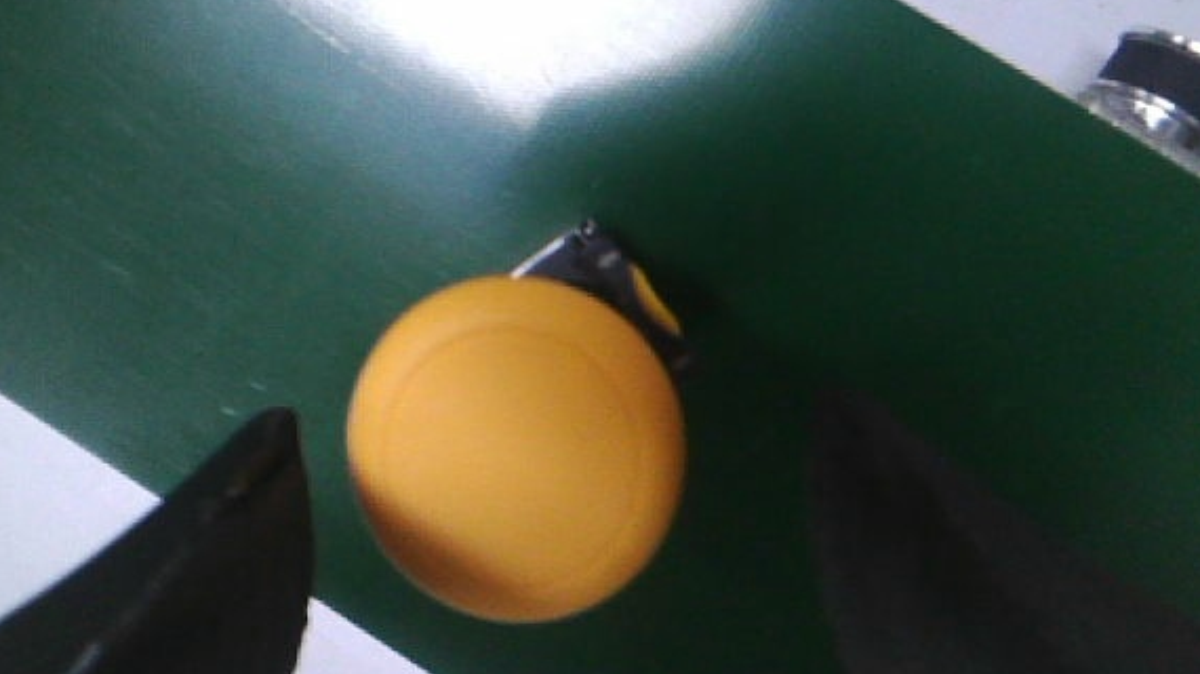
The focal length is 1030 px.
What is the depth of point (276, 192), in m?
0.19
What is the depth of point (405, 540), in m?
0.12
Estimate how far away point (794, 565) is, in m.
0.19
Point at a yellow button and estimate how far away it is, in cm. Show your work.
Location: (518, 430)
Endpoints: (515, 279), (515, 620)
Span in pixels = 620 - 279 = 341 px
Actual span ≈ 3.9 cm
Depth = focal length × actual span / span in pixels = 1030 × 3.9 / 341 = 11.8 cm
